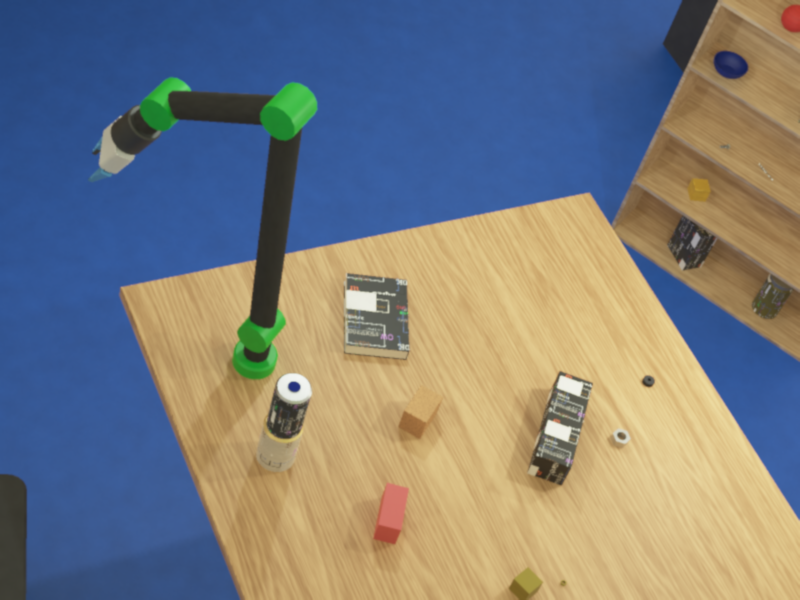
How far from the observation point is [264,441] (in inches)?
107.62

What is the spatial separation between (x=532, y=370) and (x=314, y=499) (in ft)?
1.870

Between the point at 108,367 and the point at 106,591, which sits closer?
the point at 106,591

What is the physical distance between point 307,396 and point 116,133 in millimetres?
580

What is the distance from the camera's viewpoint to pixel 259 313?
9.124 feet

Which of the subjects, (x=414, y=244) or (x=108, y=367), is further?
(x=108, y=367)

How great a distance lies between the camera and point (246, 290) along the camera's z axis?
304.6 cm

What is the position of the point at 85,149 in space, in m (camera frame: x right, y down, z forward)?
(-0.916, -0.438, 4.355)

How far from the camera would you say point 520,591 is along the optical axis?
271.3 cm

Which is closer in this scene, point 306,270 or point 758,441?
point 306,270

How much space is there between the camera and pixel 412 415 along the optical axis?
286.5 cm

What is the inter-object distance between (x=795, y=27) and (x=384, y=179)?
1.316 meters

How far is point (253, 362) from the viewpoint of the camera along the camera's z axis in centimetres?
289.4

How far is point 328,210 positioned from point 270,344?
5.153 ft

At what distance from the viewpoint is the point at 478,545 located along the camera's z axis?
9.130 feet

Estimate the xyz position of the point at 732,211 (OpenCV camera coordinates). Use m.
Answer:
(0.979, -0.261, 4.403)

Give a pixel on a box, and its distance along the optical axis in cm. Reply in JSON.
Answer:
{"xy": [560, 428], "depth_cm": 290.8}

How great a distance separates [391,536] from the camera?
8.952 feet
